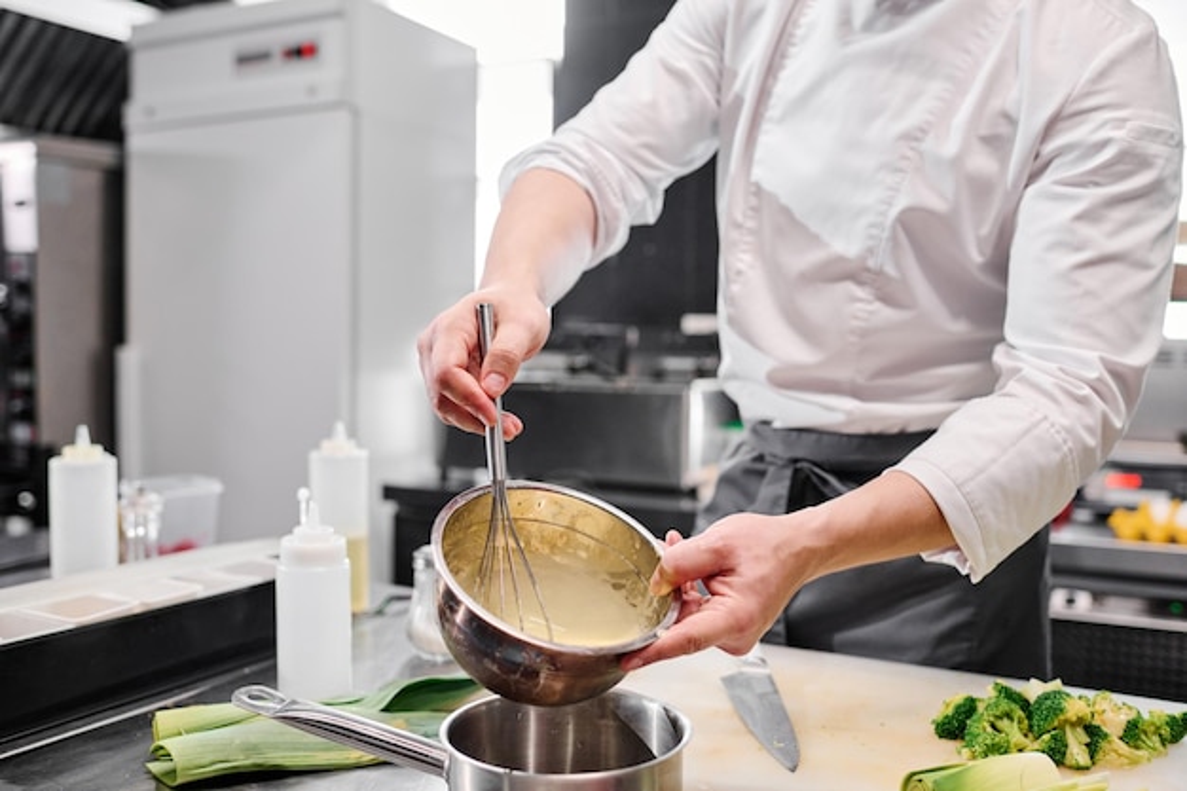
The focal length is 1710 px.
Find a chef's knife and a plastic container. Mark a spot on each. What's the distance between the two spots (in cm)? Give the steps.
Chef's knife: at (763, 708), depth: about 143.0 cm
Plastic container: at (313, 609), depth: about 147.4 cm
Gap in the image plane: about 39.1 cm
Depth gap = 147.4 - 143.0 = 4.4 cm
Distance = sqrt(gap in the image plane^2 + depth gap^2) = sqrt(39.1^2 + 4.4^2) = 39.3 cm
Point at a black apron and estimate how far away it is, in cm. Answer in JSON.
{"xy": [894, 587], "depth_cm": 166.4}
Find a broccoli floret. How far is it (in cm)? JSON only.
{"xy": [996, 731], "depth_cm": 134.9}
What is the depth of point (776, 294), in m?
1.742
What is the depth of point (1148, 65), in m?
1.529
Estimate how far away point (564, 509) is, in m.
1.347
